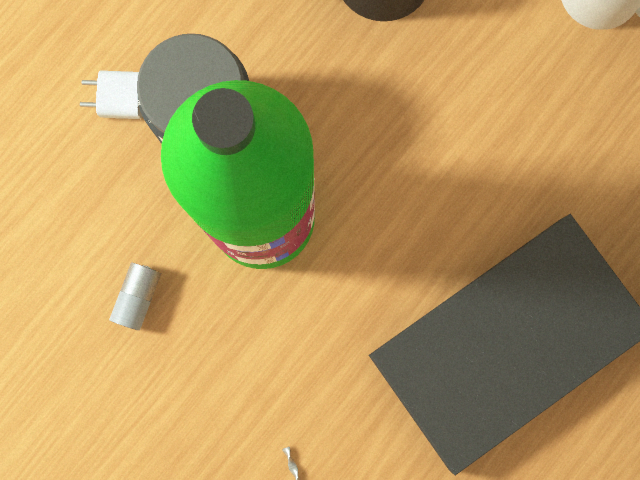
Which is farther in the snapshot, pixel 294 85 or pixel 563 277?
pixel 294 85

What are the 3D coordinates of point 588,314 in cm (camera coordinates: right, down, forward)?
(21.1, 5.9, 69.7)

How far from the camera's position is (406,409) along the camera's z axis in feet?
2.352

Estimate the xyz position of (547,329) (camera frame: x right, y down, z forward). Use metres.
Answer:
(0.179, 0.070, 0.695)

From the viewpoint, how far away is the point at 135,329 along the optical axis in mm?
708

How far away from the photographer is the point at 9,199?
741 millimetres

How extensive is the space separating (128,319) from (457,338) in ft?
0.855

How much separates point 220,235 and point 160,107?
138mm

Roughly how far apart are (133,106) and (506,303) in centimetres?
34.2

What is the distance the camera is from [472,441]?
0.684 meters

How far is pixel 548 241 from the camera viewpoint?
2.311 ft

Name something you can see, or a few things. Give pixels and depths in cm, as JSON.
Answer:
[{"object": "charger", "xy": [115, 95], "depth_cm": 73.0}, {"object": "box", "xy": [510, 343], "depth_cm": 69.4}]

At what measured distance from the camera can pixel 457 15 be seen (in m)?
0.763

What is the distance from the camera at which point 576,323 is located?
696 mm

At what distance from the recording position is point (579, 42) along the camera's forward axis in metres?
0.760

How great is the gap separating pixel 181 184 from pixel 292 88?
28.5 centimetres

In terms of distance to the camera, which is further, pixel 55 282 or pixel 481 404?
pixel 55 282

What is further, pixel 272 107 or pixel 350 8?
pixel 350 8
